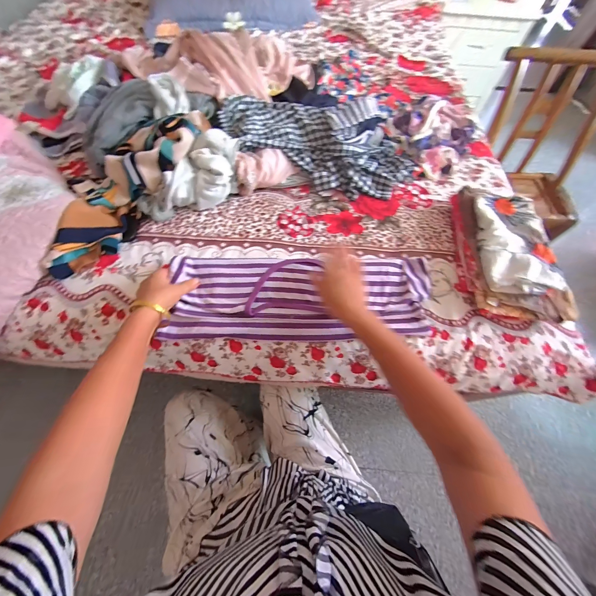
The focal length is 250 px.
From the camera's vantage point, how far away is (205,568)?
0.259 m

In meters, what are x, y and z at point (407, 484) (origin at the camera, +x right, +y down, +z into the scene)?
(0.330, 0.562, 0.762)

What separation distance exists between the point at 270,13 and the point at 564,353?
1461 mm

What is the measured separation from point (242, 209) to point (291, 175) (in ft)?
0.485

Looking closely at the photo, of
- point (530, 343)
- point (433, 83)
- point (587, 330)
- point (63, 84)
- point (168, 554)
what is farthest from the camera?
point (587, 330)

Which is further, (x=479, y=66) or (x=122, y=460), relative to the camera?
(x=479, y=66)

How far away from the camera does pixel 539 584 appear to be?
0.555 ft

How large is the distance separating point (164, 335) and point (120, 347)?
0.106 meters

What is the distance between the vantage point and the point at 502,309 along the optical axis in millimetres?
452

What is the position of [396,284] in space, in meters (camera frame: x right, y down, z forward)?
(0.188, -0.026, 0.480)

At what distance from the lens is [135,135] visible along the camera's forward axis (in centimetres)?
56.8

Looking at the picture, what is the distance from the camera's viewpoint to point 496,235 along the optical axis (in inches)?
18.74

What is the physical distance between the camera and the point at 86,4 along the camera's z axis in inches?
40.20

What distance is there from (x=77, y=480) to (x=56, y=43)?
1.418 metres

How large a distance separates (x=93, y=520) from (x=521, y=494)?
41.1 centimetres

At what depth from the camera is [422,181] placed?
65.9 centimetres

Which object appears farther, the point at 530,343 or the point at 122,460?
the point at 122,460

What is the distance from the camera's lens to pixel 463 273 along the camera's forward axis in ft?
1.685

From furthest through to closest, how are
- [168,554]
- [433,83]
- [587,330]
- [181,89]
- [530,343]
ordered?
1. [587,330]
2. [433,83]
3. [181,89]
4. [530,343]
5. [168,554]

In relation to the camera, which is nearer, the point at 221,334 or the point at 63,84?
the point at 221,334

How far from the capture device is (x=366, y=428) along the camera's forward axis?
2.716 ft

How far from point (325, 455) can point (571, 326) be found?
519 mm

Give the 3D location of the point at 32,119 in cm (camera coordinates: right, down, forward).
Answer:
(-72.6, -48.7, 68.8)
